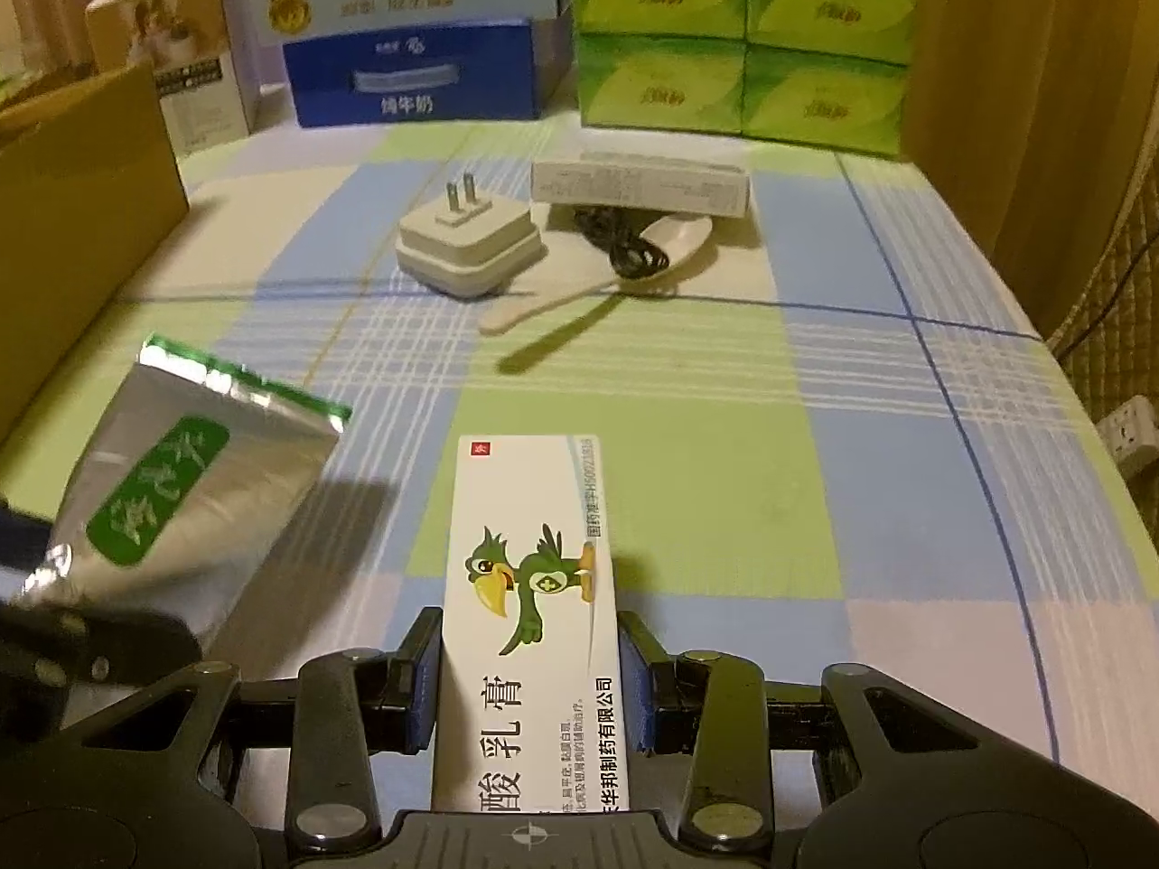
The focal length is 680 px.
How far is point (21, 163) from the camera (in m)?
0.27
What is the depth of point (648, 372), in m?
0.29
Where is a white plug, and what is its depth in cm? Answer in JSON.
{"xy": [467, 240], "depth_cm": 32.3}
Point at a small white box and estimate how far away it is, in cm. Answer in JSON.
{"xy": [532, 722], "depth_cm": 11.8}
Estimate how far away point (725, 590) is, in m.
0.21
